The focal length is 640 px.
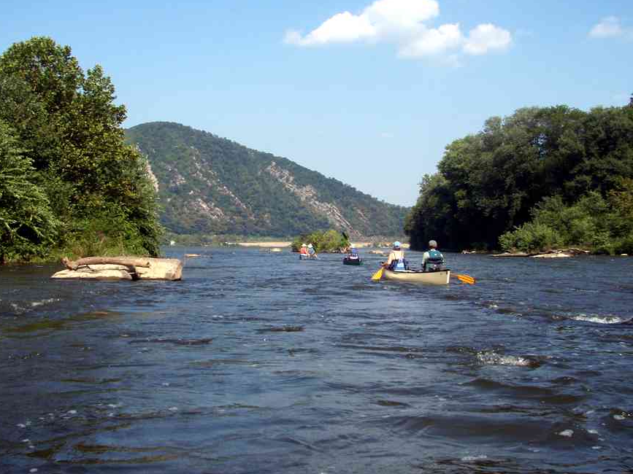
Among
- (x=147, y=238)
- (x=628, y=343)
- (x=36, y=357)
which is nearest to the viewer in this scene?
(x=36, y=357)

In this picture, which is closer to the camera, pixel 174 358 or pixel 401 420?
pixel 401 420

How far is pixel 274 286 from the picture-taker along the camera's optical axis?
24217 millimetres

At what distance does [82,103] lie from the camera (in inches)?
1449

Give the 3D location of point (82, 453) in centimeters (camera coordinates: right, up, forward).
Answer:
(-187, -174, 515)

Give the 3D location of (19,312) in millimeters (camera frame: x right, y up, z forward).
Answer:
(-6195, -1573, 13309)

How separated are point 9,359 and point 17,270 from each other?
740 inches

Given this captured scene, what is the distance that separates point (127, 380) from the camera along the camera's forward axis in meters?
7.72

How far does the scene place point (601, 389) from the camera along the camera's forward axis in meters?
7.82

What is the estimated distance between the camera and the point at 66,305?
48.4ft

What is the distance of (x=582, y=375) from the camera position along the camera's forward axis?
340 inches

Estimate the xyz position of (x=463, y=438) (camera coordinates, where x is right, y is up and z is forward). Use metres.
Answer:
(1.33, -1.82, 5.85)

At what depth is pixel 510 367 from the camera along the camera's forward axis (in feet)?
29.9

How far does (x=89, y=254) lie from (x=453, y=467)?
30.9 metres

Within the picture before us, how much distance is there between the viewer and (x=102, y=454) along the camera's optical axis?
514 centimetres

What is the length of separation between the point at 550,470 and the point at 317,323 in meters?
8.71

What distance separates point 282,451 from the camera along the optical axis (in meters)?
5.34

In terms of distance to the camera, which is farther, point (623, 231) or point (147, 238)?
point (623, 231)

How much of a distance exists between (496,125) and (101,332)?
74.3 metres

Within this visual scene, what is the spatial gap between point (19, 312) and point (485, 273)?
25888 millimetres

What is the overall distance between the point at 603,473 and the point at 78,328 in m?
9.21

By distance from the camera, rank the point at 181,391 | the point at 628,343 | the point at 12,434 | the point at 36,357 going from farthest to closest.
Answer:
the point at 628,343 > the point at 36,357 > the point at 181,391 > the point at 12,434
